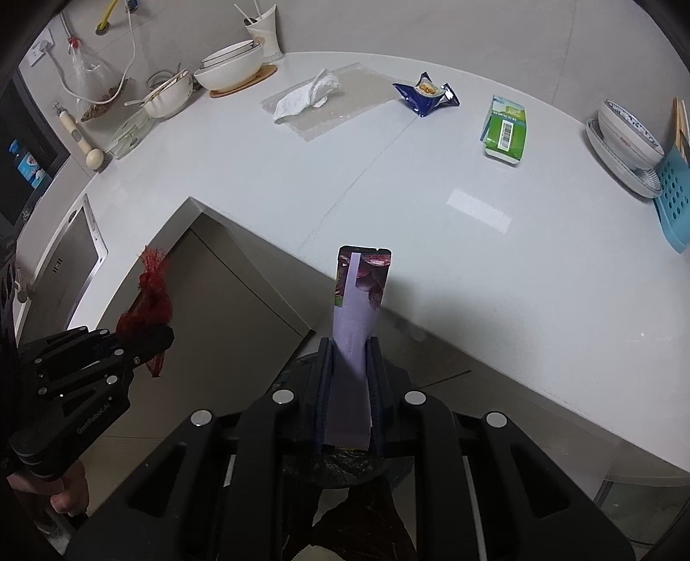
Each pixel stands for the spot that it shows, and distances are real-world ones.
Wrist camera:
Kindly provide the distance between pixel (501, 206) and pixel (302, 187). 0.214 meters.
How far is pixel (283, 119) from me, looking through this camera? 0.351 meters.
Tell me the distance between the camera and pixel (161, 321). 0.148 meters.
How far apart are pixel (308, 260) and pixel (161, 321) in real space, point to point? 0.135 meters.
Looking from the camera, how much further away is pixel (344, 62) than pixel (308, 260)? 0.230 meters.
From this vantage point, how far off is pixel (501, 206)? 0.235 meters.
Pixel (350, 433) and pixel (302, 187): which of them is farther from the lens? Pixel (302, 187).
